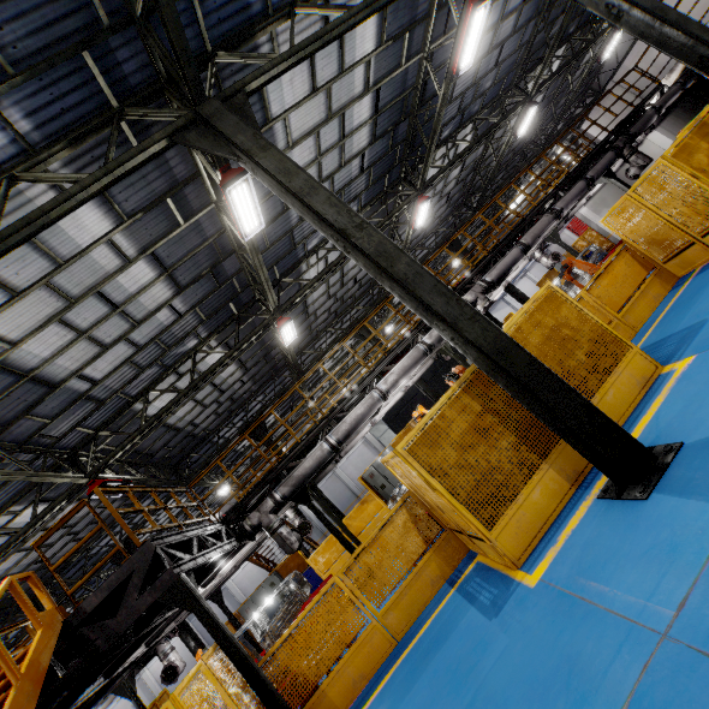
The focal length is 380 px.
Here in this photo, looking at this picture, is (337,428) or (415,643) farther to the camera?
(337,428)

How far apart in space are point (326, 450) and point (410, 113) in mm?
11255

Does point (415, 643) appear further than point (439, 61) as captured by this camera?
No

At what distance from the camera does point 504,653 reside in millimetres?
4103

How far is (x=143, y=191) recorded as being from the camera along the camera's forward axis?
7.67 metres

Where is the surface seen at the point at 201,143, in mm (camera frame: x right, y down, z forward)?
(-2398, -3300, 6031)

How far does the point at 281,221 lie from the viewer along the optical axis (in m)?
11.8

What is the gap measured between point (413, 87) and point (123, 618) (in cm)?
1487

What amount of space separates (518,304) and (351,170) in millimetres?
31779

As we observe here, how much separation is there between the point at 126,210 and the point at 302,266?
24.6ft

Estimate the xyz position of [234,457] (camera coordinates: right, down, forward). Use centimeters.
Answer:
(-817, 703, 2626)

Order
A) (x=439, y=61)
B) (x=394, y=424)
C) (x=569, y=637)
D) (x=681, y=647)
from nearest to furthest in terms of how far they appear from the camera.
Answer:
(x=681, y=647)
(x=569, y=637)
(x=439, y=61)
(x=394, y=424)

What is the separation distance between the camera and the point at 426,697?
466cm

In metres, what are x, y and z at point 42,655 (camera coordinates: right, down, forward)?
(-4.35, 4.20, 5.35)

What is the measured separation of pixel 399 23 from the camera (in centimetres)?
975

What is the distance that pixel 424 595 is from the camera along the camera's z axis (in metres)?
6.77

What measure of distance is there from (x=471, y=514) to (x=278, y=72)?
7841 mm

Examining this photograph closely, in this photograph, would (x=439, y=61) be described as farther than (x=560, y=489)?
Yes

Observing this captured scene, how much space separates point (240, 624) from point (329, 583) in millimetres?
12782

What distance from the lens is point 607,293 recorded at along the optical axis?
8.92 meters

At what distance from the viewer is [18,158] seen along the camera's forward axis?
5.77 meters

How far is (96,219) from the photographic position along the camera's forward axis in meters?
7.33

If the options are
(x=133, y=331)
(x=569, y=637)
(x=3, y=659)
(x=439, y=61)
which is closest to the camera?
(x=569, y=637)
